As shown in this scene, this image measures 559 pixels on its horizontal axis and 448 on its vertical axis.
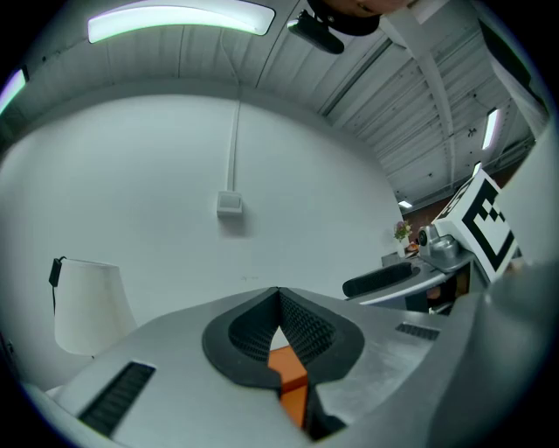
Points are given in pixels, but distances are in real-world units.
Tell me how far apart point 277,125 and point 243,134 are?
30.9 cm

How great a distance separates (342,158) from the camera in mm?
1051

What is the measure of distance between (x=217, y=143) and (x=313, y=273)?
2.507 feet

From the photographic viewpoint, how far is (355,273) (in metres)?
0.669

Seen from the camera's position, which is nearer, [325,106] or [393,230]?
[393,230]

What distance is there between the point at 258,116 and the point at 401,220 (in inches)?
75.08

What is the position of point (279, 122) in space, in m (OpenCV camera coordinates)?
(-0.010, -0.747, 0.839)

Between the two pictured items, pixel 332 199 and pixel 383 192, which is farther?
pixel 383 192

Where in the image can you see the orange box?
(289, 365)

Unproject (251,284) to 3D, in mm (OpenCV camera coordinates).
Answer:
(-106, 216, 431)

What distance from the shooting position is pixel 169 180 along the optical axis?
40.9 cm

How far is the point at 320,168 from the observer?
2.740ft

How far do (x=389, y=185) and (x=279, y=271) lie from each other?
6.342ft

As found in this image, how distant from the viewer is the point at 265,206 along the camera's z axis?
55.8 centimetres

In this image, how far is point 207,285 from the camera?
370 millimetres

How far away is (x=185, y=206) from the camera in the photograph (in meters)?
0.415

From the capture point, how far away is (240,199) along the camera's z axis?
1.546ft

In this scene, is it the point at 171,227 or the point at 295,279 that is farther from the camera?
the point at 295,279
